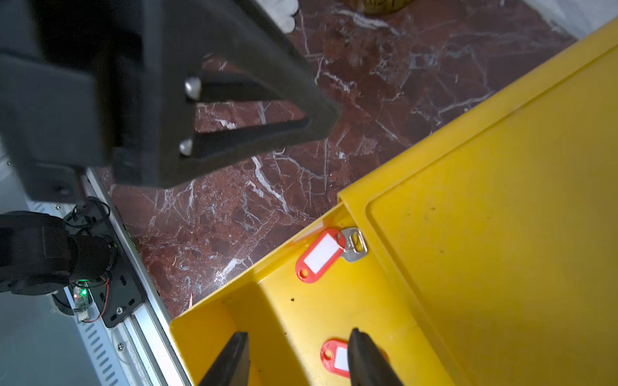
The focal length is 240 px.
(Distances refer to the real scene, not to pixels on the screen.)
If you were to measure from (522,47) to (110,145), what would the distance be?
52.7 centimetres

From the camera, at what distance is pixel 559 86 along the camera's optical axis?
140 mm

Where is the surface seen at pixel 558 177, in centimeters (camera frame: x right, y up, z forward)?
(12.6, 0.7, 13.1)

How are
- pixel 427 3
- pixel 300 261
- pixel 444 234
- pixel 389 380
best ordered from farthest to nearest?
pixel 427 3 → pixel 300 261 → pixel 444 234 → pixel 389 380

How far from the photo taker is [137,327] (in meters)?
0.35

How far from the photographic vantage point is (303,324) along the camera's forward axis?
7.60 inches

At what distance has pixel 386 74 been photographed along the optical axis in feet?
1.32

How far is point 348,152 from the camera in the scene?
1.246ft

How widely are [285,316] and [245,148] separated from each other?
0.15 m

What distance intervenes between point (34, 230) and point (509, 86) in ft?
1.51

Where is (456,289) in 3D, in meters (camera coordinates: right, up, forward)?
(0.073, -0.045, 0.125)

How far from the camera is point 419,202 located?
0.14m

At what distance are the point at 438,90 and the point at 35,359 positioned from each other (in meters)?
0.74

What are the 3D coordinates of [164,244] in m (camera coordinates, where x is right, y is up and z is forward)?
(-0.232, -0.077, 0.379)

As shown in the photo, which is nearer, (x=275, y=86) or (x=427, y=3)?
(x=275, y=86)

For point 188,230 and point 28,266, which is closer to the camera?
point 28,266

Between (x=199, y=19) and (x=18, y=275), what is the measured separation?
36.2 cm

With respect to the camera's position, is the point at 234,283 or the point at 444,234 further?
the point at 234,283

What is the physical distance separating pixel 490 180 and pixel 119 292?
470mm

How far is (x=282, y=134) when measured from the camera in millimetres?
106

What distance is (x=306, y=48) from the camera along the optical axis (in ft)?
1.41

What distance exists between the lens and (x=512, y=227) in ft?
0.42

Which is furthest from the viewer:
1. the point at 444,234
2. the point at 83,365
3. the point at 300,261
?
the point at 83,365
